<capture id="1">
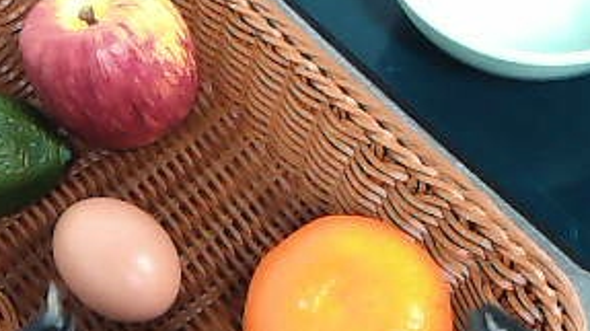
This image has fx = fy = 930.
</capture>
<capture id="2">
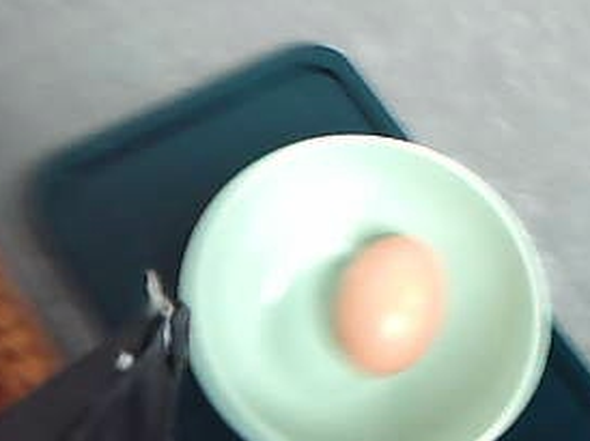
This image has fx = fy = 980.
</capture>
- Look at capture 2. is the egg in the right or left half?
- right
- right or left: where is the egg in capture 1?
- left
